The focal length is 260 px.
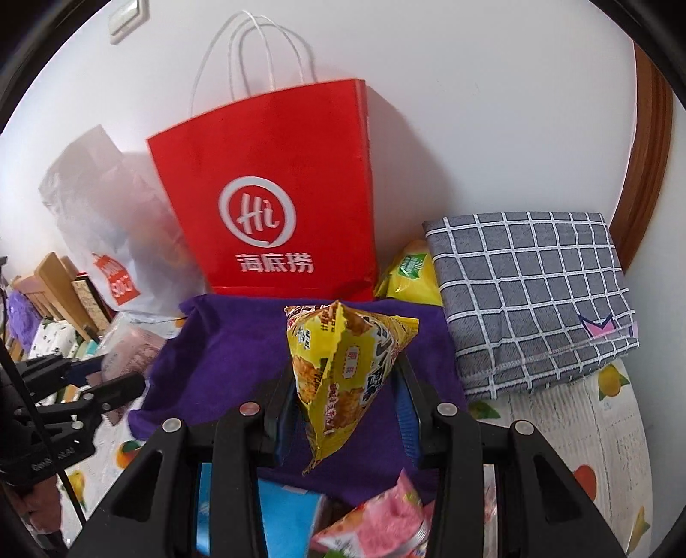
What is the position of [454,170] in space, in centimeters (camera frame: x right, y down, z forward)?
(13.7, -15.8, 29.9)

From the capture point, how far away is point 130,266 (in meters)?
0.27

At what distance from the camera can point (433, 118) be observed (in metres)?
0.26

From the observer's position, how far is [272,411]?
0.07 metres

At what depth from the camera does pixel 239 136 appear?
0.625 feet

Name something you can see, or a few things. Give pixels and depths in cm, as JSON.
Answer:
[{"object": "yellow-green packet", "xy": [407, 275], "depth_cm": 31.6}, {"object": "yellow pyramid-shaped snack bag", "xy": [343, 378], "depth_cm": 8.2}, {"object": "red paper bag", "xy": [275, 206], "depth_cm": 23.9}, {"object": "folded grey checked cloth", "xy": [532, 301], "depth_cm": 26.8}, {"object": "pink packet", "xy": [129, 348], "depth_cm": 13.7}, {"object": "purple cloth", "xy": [223, 356], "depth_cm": 30.5}]

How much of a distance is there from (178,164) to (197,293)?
202mm

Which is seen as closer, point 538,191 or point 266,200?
point 266,200

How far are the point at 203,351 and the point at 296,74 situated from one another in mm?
369

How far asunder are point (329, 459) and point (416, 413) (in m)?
0.18

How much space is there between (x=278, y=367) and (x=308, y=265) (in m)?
0.12

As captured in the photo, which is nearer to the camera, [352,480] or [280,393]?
[280,393]

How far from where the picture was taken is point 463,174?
0.985ft

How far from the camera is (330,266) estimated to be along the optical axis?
28.7cm

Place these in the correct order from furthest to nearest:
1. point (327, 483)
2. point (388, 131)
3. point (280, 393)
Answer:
point (388, 131)
point (327, 483)
point (280, 393)

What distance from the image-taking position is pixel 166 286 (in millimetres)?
310

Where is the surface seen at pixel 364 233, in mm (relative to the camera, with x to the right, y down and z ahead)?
(15, -58, 259)

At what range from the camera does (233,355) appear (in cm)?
30.6
